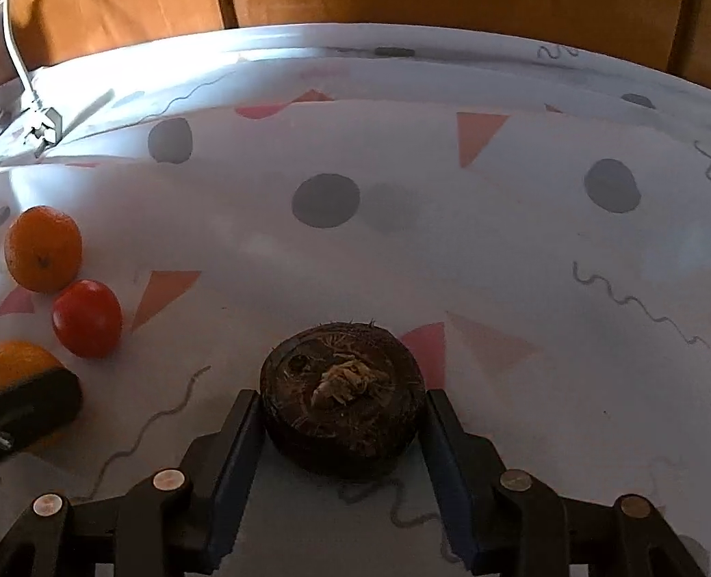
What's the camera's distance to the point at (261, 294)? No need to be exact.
About 16 cm from the camera.
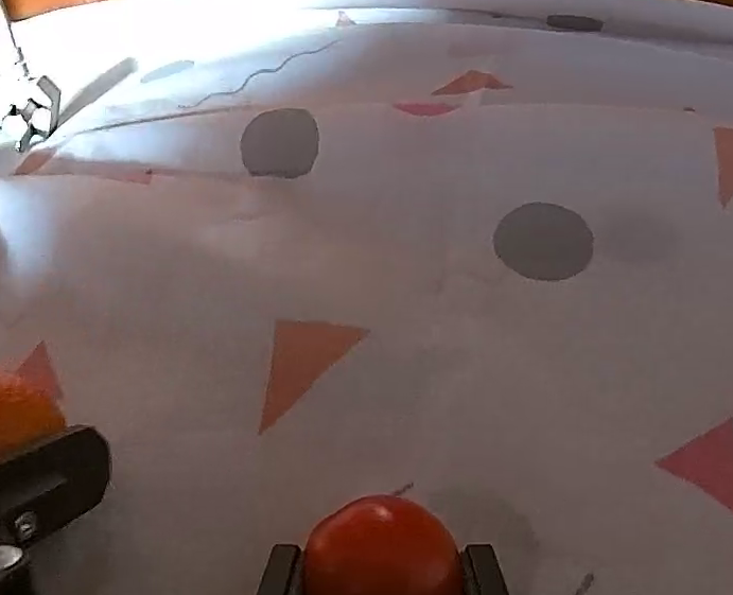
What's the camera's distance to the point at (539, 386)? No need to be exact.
About 16 cm from the camera.
